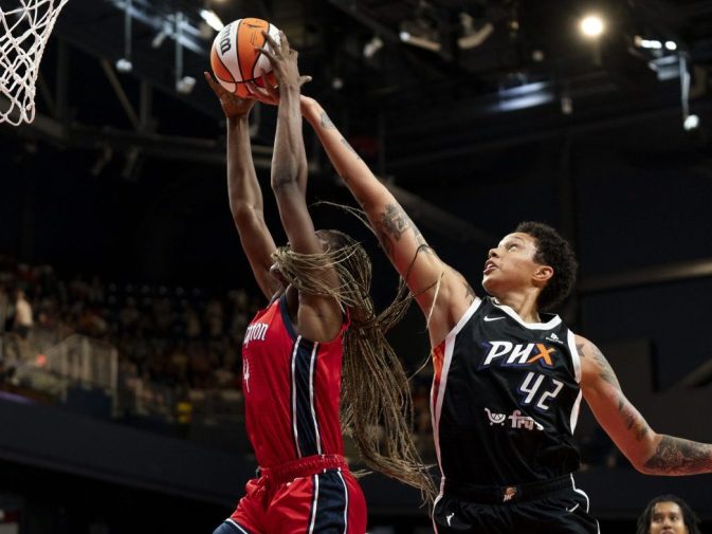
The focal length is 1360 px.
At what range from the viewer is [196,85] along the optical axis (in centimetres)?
1719

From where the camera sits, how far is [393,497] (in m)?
19.1

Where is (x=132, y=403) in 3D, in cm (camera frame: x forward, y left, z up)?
(1709, 279, -171)

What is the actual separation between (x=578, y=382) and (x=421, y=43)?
37.2ft

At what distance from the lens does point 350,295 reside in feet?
17.0

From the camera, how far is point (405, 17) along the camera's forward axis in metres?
15.8

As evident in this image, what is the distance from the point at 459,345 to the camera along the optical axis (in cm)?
476

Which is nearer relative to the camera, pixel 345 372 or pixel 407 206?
pixel 345 372

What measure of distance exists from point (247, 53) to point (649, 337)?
54.0 ft

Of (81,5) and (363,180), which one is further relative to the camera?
(81,5)

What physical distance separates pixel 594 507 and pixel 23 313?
310 inches

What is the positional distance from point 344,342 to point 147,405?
12228mm

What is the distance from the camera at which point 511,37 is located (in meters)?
16.8

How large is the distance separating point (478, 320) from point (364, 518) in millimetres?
958

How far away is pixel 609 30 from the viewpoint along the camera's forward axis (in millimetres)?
15000

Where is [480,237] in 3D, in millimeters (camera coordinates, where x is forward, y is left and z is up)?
(22051, -2022, 480)

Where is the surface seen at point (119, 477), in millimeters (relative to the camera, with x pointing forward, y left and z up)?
(16809, 2914, -2590)

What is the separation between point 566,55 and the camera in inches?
653

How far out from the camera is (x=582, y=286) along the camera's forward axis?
71.5 ft

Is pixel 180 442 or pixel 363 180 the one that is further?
pixel 180 442

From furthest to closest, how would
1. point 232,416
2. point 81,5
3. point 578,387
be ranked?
point 232,416 > point 81,5 > point 578,387

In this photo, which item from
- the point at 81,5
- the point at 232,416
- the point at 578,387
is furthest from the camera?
the point at 232,416

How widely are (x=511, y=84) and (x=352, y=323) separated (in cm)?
1373
